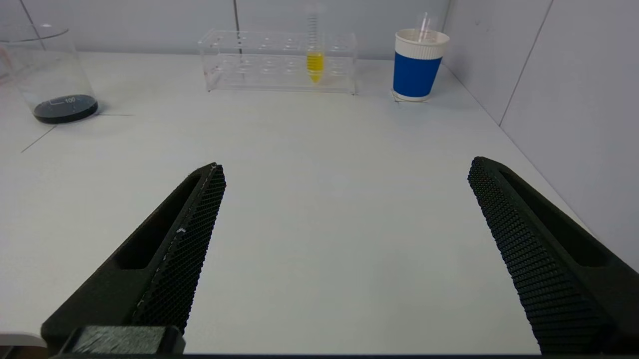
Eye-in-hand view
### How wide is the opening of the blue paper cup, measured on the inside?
approximately 7 cm

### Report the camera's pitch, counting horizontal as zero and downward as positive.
approximately 38 deg

